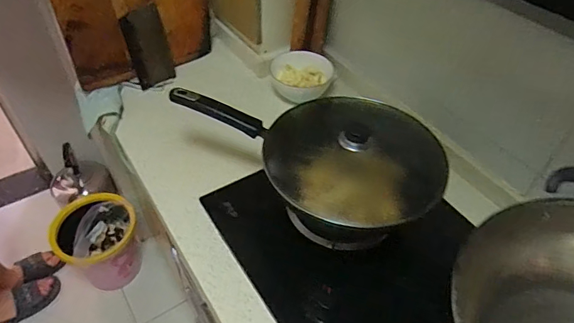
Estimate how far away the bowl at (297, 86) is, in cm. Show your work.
Edges: (270, 72), (334, 72)
Real span: about 15.9 cm
Span in pixels = 334 - 270 = 64 px
Focal length: about 420 px
Distance from the camera = focal length * real span / span in pixels = 420 * 15.9 / 64 = 104.3 cm
